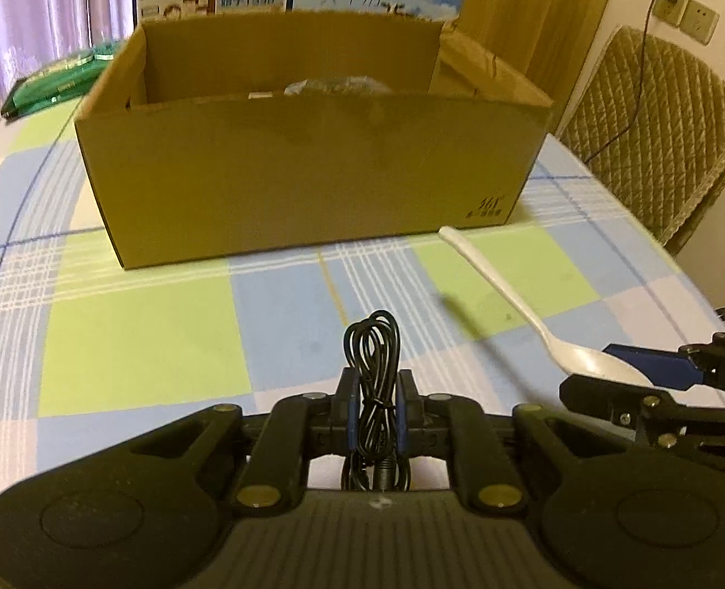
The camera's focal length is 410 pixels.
Along the camera's viewing axis, the spot at pixel (147, 137) is 20.3 cm out.
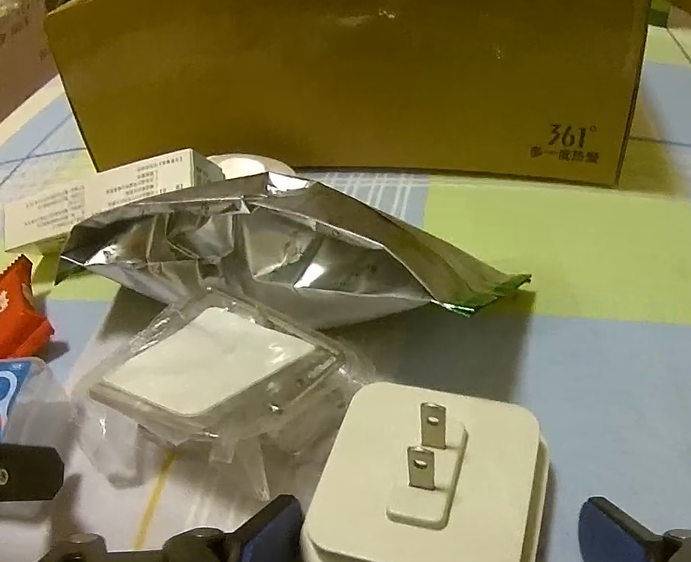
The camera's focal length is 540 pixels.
Along the camera's viewing axis, the spot at pixel (617, 67) is 23.1 cm out.
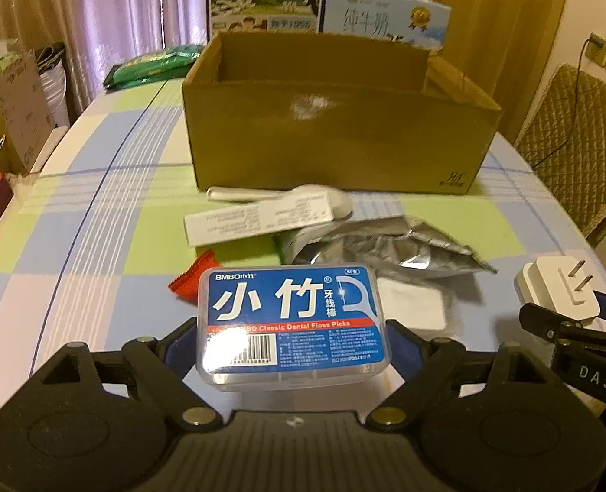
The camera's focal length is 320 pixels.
Along the camera's viewing axis, the spot at pixel (425, 26) is 53.0 cm out.
